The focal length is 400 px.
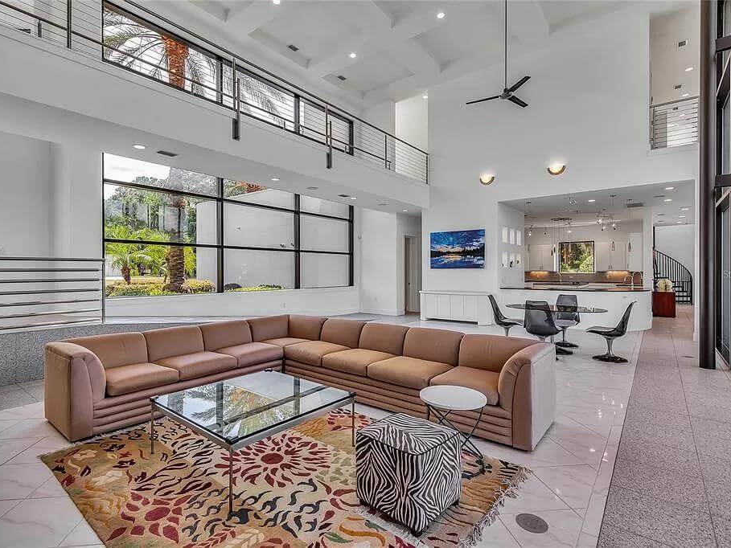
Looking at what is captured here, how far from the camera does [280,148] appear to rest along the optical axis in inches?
244

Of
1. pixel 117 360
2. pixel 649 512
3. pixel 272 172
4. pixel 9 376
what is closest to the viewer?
pixel 649 512

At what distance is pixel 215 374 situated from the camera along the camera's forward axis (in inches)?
159

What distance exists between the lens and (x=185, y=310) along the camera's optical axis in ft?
24.9

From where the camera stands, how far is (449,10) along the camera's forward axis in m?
7.60

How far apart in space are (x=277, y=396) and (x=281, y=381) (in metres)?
0.43

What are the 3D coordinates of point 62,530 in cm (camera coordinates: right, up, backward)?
(-159, -134, -206)

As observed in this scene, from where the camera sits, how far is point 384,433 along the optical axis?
231 cm

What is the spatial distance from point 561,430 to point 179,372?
135 inches

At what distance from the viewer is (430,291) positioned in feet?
33.6

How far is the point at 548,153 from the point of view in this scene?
8775 millimetres

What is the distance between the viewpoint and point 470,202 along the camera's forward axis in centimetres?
975

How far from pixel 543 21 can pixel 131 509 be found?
991 centimetres

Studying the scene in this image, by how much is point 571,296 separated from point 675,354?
1679mm

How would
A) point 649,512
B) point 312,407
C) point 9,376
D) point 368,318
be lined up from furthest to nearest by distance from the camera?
point 368,318 → point 9,376 → point 312,407 → point 649,512

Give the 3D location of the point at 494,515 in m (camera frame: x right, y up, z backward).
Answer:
(0.71, -1.33, -2.22)

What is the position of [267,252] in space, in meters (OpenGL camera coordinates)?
(-2.30, 0.50, -9.33)

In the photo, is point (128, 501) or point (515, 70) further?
point (515, 70)

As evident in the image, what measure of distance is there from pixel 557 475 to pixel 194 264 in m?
7.11

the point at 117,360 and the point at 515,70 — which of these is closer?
the point at 117,360

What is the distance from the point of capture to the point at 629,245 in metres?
12.7

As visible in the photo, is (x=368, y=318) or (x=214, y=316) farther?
(x=368, y=318)

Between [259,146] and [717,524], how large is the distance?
6.01 m
